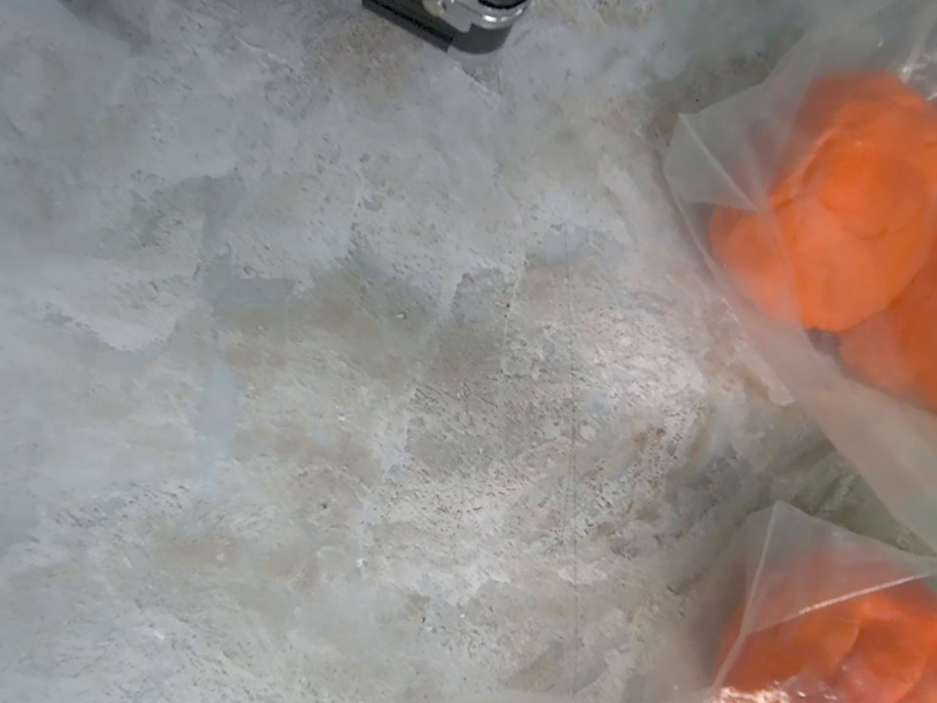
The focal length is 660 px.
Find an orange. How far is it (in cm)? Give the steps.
Position in the image: (826, 254)
Endpoints: (785, 159), (920, 264)
Apparent size = √((920 - 785)² + (264 - 159)²) = 171 px
True size ≈ 4.7 cm
Depth = focal length · true size / apparent size = 660 · 4.7 / 171 = 18.1 cm
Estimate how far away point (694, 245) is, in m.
0.226
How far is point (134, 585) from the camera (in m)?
0.184
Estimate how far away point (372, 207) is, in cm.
19.6
